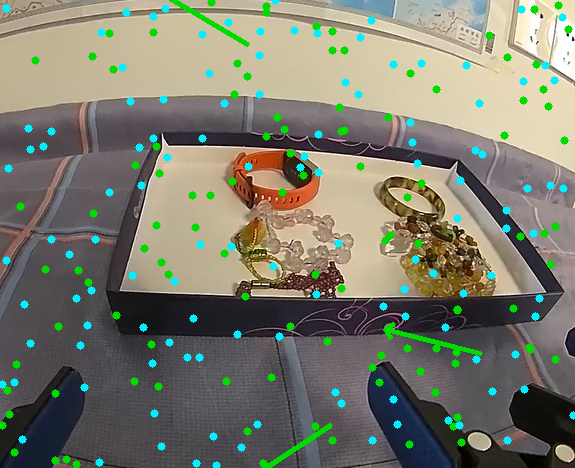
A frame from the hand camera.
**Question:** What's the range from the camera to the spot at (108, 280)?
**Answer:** About 144 mm

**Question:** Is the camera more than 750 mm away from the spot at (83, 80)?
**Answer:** No

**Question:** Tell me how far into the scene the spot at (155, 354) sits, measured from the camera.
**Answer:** About 153 mm

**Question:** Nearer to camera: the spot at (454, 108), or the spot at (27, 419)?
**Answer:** The spot at (27, 419)

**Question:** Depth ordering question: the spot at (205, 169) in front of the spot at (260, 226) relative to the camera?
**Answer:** No

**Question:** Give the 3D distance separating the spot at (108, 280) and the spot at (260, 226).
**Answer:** About 102 mm

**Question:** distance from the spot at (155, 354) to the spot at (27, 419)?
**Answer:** About 94 mm

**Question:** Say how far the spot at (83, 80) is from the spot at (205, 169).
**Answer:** About 180 mm

